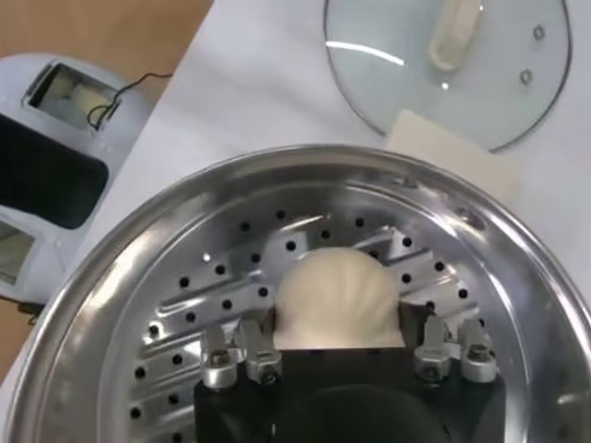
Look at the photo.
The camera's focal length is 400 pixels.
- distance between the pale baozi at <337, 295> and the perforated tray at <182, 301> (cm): 10.3
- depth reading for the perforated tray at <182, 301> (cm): 26.2
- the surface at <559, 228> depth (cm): 41.7
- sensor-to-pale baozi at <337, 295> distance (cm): 22.9
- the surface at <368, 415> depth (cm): 12.5
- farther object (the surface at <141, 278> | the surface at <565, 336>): surface at <141, 278>
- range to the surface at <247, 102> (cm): 43.4
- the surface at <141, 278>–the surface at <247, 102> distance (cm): 24.9
